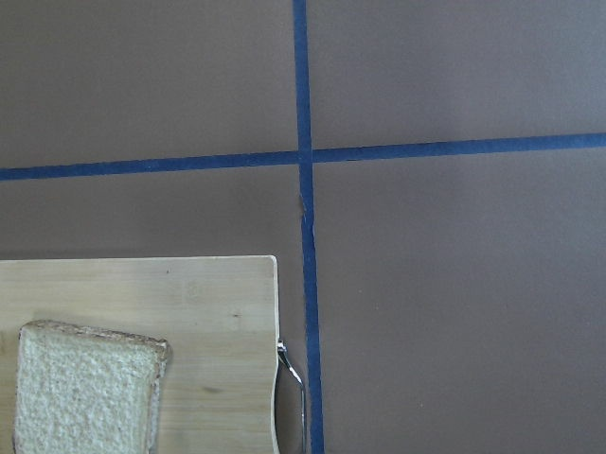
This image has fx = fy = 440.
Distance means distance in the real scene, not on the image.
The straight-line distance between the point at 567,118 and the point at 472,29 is 0.097 m.
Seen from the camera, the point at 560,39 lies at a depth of 0.325 m.
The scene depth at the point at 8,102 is 0.357 m.
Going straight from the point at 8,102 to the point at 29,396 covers 0.235 m.
